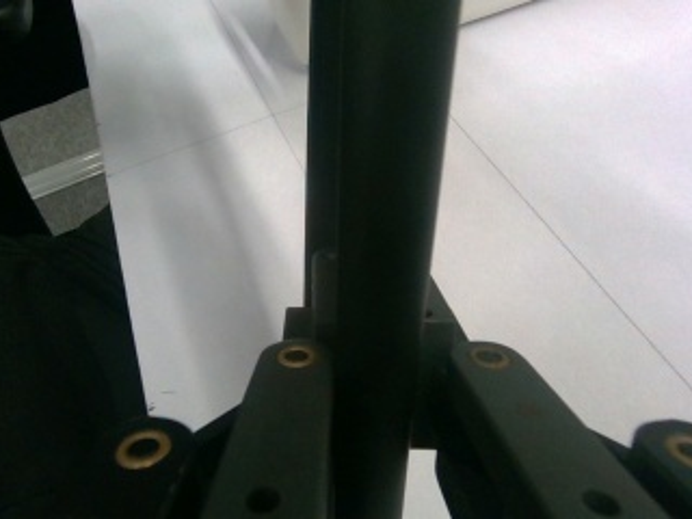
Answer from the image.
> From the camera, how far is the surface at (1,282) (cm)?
22.1 cm
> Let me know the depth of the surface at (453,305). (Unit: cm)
21.2 cm
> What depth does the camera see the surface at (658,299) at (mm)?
207 mm
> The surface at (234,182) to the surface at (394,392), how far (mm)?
212 mm
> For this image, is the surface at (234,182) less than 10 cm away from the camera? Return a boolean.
false
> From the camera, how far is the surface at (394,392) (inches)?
2.9 in
